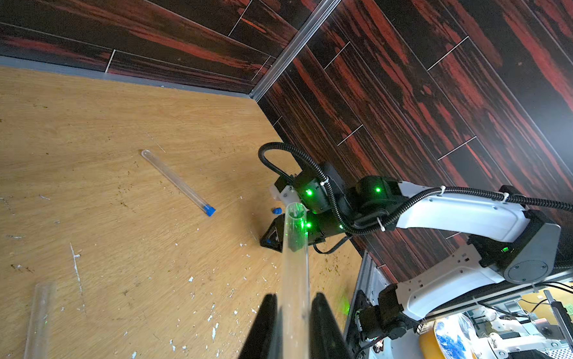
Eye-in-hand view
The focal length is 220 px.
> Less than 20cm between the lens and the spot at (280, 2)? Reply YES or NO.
NO.
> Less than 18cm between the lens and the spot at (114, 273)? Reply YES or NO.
NO.
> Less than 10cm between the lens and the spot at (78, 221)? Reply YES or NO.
NO.
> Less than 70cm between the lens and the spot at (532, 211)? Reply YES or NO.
YES.
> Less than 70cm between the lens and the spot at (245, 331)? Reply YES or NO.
YES.
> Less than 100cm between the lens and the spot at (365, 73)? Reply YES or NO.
YES.
